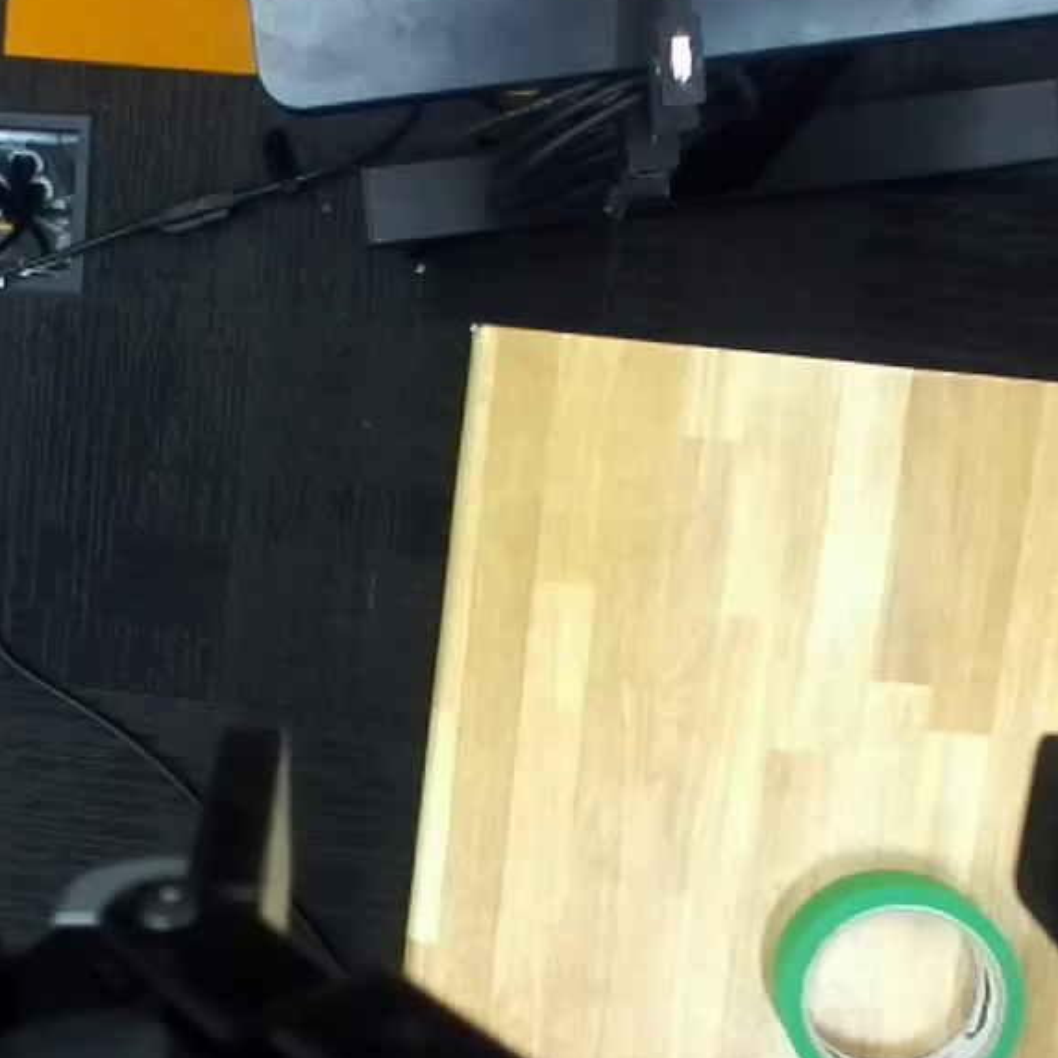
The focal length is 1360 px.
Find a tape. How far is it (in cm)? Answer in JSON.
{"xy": [875, 892], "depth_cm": 56.9}
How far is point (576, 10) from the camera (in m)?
0.57
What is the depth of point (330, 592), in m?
1.36
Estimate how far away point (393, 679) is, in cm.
136.8
